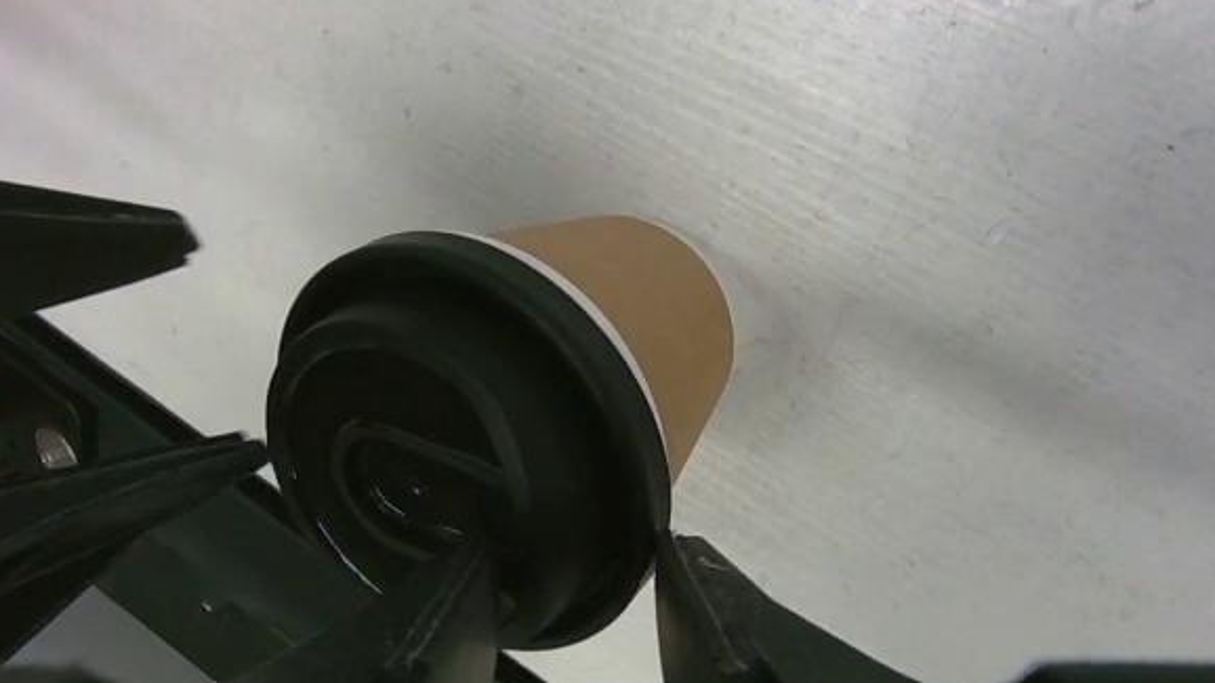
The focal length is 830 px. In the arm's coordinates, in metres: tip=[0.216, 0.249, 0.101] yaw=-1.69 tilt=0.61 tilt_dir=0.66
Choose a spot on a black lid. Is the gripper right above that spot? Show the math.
Black lid: pixel (448, 400)
Spot straight below the gripper: (566, 513)
Gap right in the image ~ -0.016 m
Gap up in the image ~ 0.023 m
Image right, in the arm's axes = (cos(yaw), sin(yaw)) = (cos(-1.69), sin(-1.69)) = (-0.119, -0.993)
Image up, in the arm's axes = (-sin(yaw), cos(yaw)) = (0.993, -0.119)
Move = gap right * image right + gap up * image up = -0.016 * (-0.119, -0.993) + 0.023 * (0.993, -0.119) = (0.025, 0.013) m
New position = tip + move = (0.216, 0.249) + (0.025, 0.013) = (0.241, 0.262) m
Distance to move = sqrt(0.025**2 + 0.013**2) = 0.028 m
Lined up (within 0.02 m)? 0.028 >= 0.02, so no
